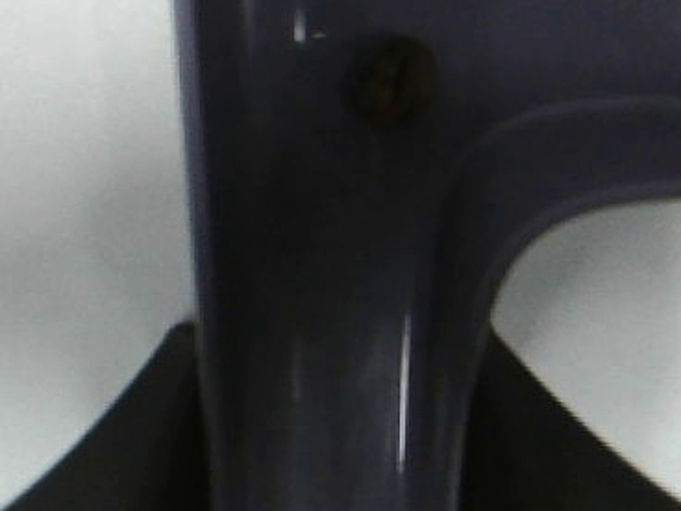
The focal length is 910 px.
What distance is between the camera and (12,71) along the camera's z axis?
109 millimetres

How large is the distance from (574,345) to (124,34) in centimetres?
7.3

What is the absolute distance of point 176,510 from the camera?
0.320ft

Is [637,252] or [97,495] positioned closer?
[97,495]

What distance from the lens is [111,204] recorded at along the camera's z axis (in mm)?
118

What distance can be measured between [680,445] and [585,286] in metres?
0.030

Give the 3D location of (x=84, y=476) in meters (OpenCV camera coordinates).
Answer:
(-0.023, 0.019, 0.084)

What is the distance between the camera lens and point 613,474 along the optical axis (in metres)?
0.084

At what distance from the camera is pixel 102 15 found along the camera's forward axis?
4.17 inches

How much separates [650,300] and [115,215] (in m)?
0.072

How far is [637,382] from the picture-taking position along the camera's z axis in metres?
0.132

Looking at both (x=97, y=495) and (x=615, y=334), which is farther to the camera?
(x=615, y=334)

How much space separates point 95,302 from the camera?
0.125m

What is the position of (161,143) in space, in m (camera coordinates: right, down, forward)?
(-0.023, -0.014, 0.114)

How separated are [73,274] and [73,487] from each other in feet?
0.150

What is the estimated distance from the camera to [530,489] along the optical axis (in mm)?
84

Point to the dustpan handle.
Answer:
[309,358]

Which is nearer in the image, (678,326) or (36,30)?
(36,30)
